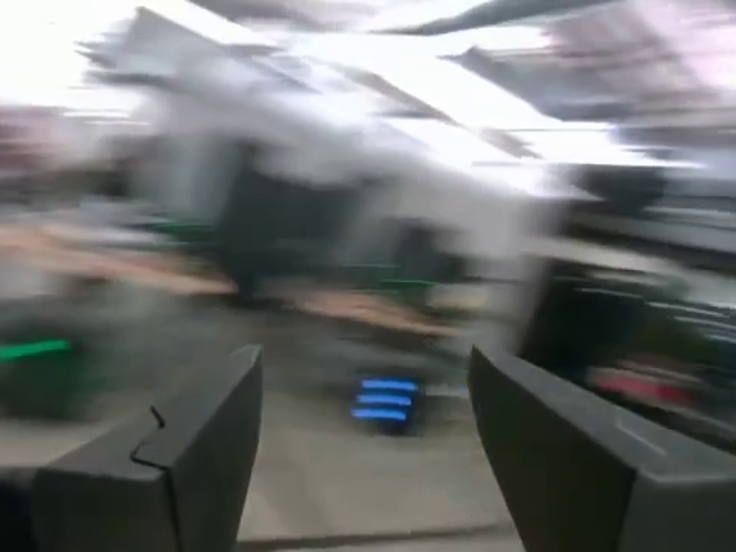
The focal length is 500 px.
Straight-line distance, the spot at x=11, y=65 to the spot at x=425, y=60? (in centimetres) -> 276.8 centimetres
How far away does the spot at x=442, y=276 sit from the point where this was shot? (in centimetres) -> 392.7 centimetres
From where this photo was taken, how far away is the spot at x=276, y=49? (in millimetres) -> 3432 millimetres
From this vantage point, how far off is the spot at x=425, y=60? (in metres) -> 3.845 metres
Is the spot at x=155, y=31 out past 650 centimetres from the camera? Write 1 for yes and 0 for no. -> 0
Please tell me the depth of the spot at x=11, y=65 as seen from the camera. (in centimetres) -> 266.0 centimetres
